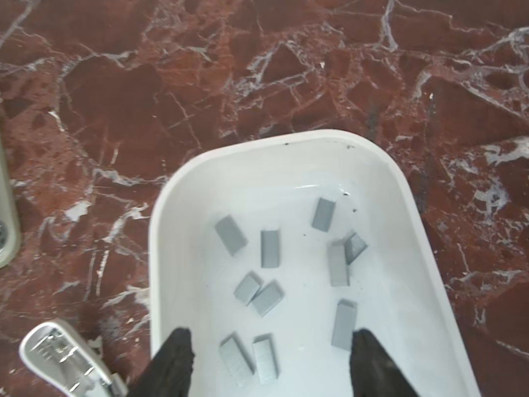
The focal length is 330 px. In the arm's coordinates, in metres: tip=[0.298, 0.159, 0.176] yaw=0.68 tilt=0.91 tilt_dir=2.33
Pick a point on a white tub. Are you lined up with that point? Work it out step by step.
White tub: at (264, 181)
Going straight down, the gripper lands at: (285, 329)
Error right in the picture ≈ -0.012 m
Error up in the picture ≈ 0.096 m
Picture right, in the arm's axes = (cos(yaw), sin(yaw)) = (cos(0.68), sin(0.68)) = (0.778, 0.629)
Picture up, in the arm's axes = (-sin(yaw), cos(yaw)) = (-0.629, 0.778)
Move = error right · picture right + error up · picture up = -0.012 · (0.778, 0.629) + 0.096 · (-0.629, 0.778) = (-0.070, 0.067) m
New position = tip + move = (0.298, 0.159) + (-0.070, 0.067) = (0.228, 0.226) m
Distance to move = √((-0.070)² + 0.067²) = 0.097 m
Lined up (within 0.02 m)? 0.097 ≥ 0.02, so no
